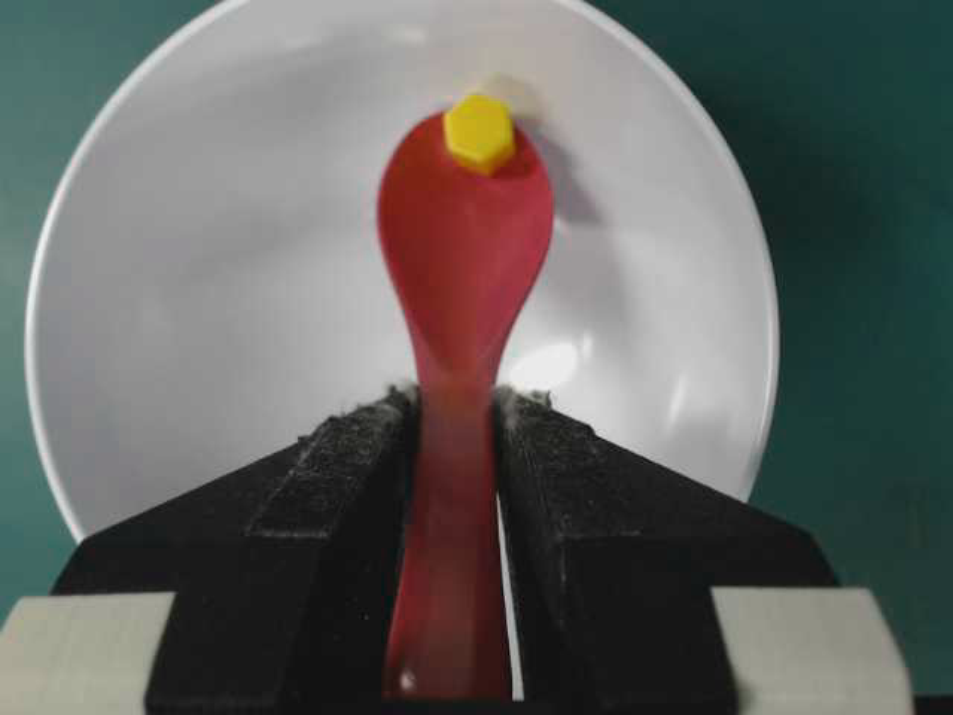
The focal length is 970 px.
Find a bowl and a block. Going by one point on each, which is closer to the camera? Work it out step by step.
Bowl: pixel (210, 268), depth: about 22.5 cm
Block: pixel (480, 134), depth: about 19.7 cm
Comparison: 19.7 < 22.5
Closer to the camera: block
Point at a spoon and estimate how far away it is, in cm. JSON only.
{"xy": [465, 253], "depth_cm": 18.5}
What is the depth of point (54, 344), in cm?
19.9
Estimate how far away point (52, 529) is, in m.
0.258
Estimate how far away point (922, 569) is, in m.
0.231
